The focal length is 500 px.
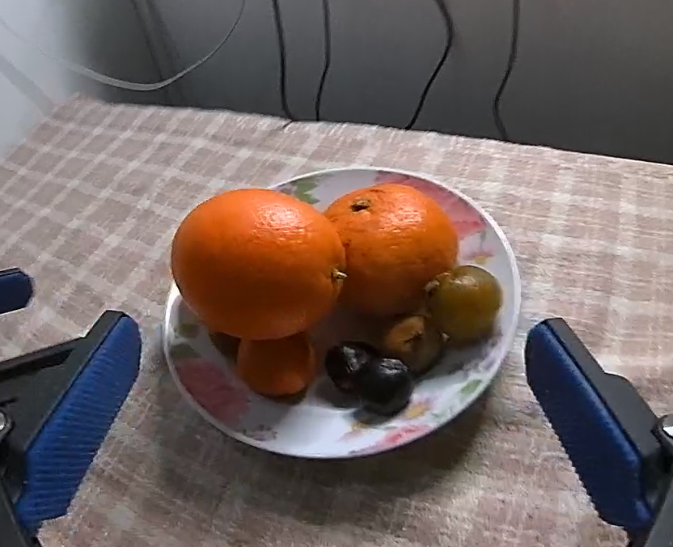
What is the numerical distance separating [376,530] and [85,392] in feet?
0.480

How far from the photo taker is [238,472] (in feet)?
0.693

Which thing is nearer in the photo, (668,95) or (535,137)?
(668,95)

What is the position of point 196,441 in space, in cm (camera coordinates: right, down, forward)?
(-6.6, 8.3, 22.5)

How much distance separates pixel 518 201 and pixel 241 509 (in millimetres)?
233

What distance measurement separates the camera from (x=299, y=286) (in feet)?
0.597

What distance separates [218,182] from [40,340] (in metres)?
0.172

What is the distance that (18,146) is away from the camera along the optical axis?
45.2 cm

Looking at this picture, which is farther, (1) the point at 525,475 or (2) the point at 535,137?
(2) the point at 535,137

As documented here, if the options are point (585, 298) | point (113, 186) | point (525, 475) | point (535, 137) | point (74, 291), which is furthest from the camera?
point (535, 137)

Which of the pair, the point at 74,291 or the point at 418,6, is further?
the point at 418,6

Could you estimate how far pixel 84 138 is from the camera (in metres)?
0.435

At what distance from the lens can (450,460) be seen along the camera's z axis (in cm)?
20.1

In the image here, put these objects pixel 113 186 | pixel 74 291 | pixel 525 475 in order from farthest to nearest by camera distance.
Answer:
pixel 113 186
pixel 74 291
pixel 525 475

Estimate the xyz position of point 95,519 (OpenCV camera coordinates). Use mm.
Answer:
(-113, 124, 201)

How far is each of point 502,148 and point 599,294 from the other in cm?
13.8

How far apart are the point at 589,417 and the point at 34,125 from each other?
0.584 meters

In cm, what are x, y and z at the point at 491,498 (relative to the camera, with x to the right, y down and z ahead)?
(6.3, 9.6, 18.7)

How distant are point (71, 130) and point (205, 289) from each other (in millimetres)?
378

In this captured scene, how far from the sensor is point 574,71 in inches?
15.25

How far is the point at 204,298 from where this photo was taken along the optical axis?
18.6 cm

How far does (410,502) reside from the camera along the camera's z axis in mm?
191

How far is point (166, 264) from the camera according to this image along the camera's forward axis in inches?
12.18
